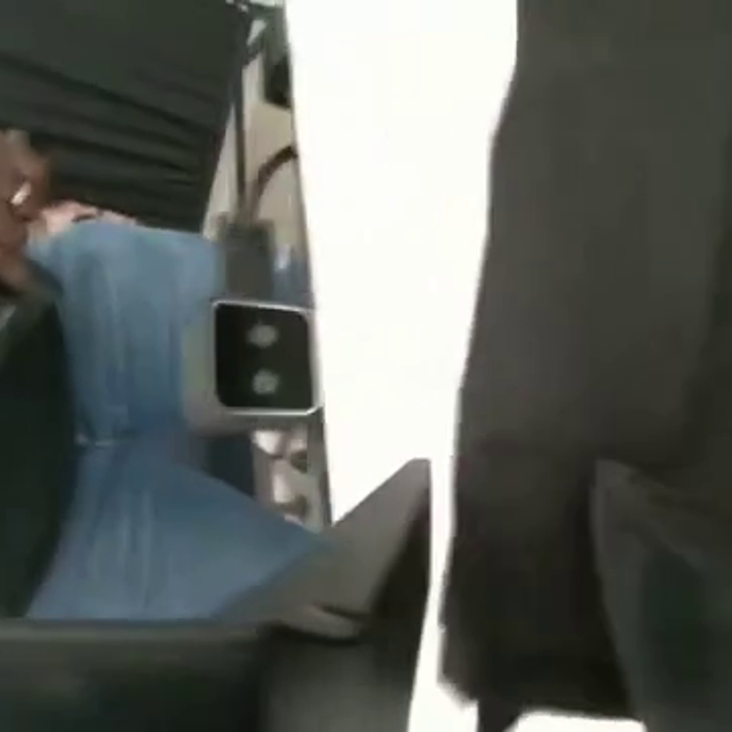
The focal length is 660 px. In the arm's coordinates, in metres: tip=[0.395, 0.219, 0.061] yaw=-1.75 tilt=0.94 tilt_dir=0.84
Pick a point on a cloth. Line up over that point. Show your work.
Cloth: pixel (525, 511)
Going straight down, the gripper lands at: (536, 479)
Error right in the picture ≈ -0.002 m
Error up in the picture ≈ -0.005 m
Picture right, in the arm's axes = (cos(yaw), sin(yaw)) = (cos(-1.75), sin(-1.75)) = (-0.178, -0.984)
Picture up, in the arm's axes = (-sin(yaw), cos(yaw)) = (0.984, -0.178)
Move = error right × picture right + error up × picture up = -0.002 × (-0.178, -0.984) + (-0.005) × (0.984, -0.178) = (-0.005, 0.003) m
New position = tip + move = (0.395, 0.219) + (-0.005, 0.003) = (0.390, 0.222) m
Length of the move = √((-0.005)² + 0.003²) = 0.006 m
Already lined up (within 0.02 m)? 0.006 < 0.02, so yes
